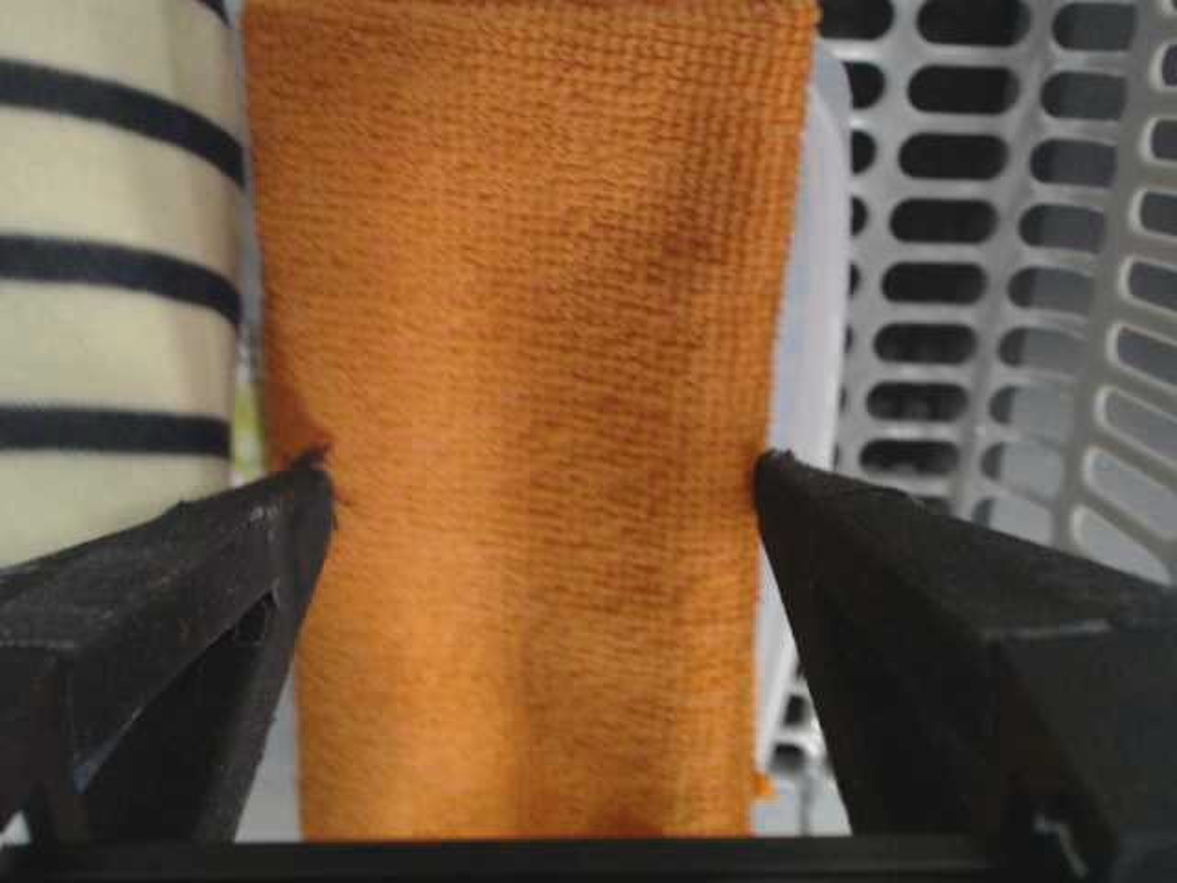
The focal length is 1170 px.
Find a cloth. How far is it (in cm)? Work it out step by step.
Location: (532, 311)
Endpoints: (269, 420), (767, 420)
Size in the image = 767 - 269 = 498 px
Actual size ~ 6.5 cm
Distance = focal length * actual size / size in the image = 1170 * 6.5 / 498 = 15.3 cm
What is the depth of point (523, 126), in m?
0.139
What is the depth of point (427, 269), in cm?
14.2
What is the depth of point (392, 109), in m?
0.139
